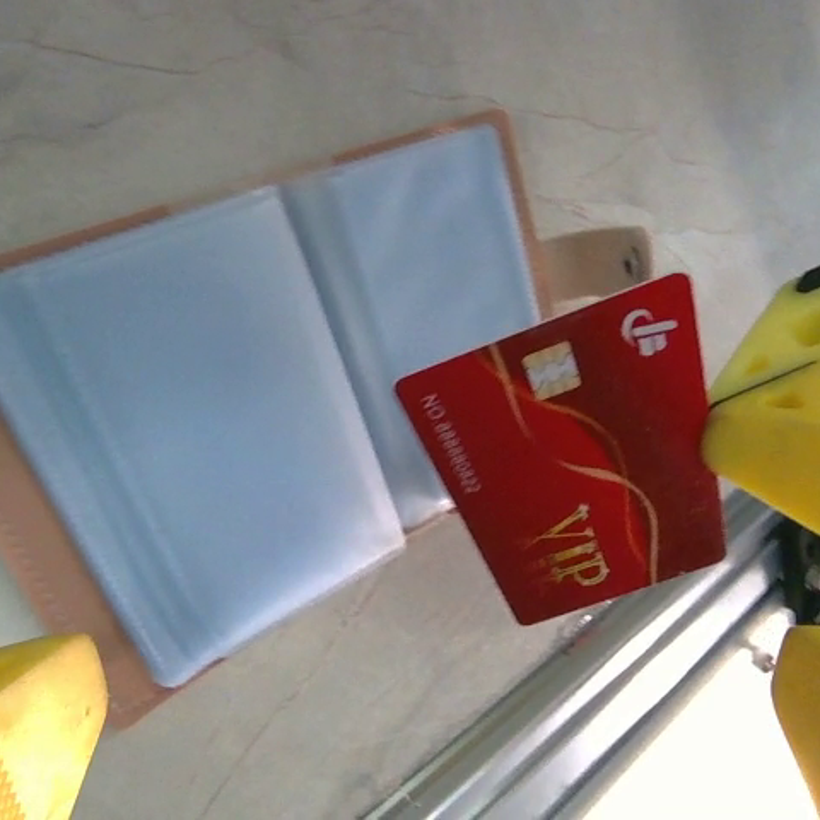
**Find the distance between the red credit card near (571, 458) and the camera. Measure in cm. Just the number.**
13.3

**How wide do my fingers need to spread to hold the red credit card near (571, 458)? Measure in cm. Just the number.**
5.3

